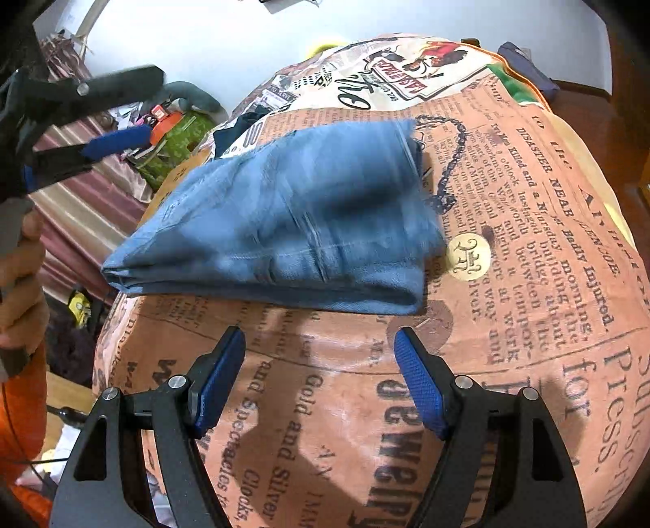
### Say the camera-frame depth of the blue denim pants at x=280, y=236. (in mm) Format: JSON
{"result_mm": 137}

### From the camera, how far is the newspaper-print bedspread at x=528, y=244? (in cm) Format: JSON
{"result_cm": 11.1}

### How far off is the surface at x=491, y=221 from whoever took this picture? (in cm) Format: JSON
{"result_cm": 14.1}

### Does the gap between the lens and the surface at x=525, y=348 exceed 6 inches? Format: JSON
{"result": false}

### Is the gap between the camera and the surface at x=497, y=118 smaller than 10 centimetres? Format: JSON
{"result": false}

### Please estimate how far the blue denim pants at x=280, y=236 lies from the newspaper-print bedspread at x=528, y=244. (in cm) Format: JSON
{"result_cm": 15.0}

